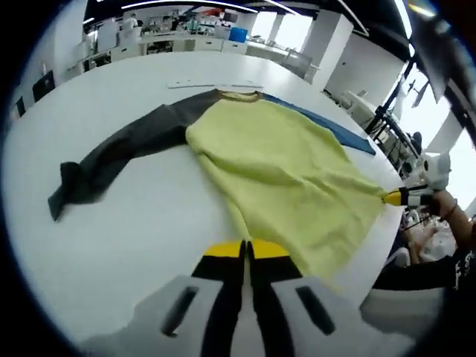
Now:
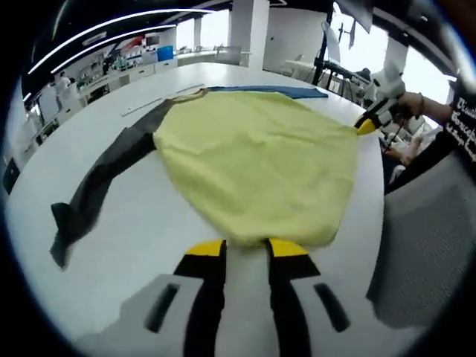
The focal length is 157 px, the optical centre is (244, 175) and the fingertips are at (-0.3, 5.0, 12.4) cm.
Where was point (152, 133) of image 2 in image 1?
[186, 127]
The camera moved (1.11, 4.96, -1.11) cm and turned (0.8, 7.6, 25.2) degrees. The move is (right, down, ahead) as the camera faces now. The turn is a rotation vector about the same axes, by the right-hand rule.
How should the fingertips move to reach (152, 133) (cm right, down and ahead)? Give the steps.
Match in image 1: (186, 127)
Lens distortion: too large to triangulate
Estimated depth ≈ 22.4 cm
Right of the camera ≈ -15.5 cm
Down from the camera ≈ -7.1 cm
From the fingertips = (right, down, depth) - fingertips = (-15.5, -7.1, 22.4) - (-0.3, 5.0, 12.4) = (-15.2, -12.1, 10.0) cm
Between the fingers? no
